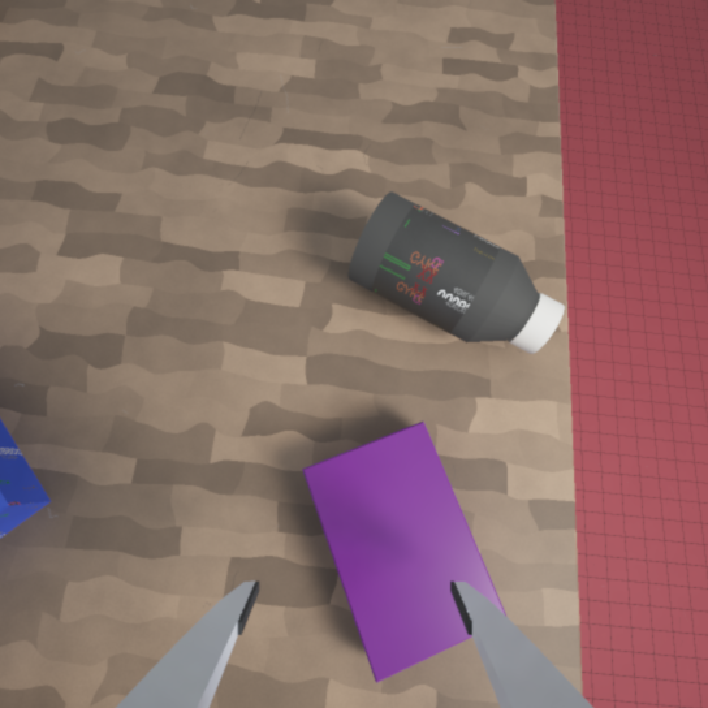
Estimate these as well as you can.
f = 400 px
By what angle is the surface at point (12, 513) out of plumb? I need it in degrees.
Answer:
0
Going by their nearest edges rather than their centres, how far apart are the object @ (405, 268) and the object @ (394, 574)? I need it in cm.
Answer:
5.0
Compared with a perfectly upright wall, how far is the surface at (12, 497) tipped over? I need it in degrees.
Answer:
0
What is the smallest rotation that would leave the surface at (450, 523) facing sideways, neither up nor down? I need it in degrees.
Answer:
90
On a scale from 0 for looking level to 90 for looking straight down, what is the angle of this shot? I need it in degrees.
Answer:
74
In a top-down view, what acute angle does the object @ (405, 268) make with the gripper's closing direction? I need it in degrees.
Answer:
30
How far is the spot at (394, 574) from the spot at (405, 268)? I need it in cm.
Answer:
14.4
